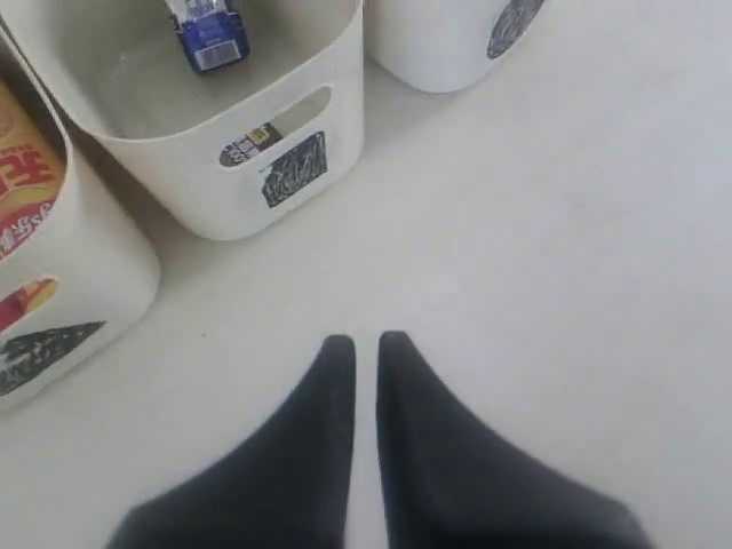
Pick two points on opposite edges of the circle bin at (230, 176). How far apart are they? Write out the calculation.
Physical span ≈ 18.2 cm
Edge pixels: (72, 120), (363, 120)
Span in the image = 363 − 72 = 291 px
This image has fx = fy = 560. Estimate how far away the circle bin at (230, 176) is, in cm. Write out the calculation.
Distance = focal length × physical span / span in the image = 560 × 18.2 / 291 = 35.0 cm
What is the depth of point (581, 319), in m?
0.372
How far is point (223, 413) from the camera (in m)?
0.363
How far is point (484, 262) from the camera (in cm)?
39.3
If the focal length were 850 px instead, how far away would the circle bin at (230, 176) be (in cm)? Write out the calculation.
Distance = focal length × physical span / span in the image = 850 × 18.2 / 291 = 53.2 cm
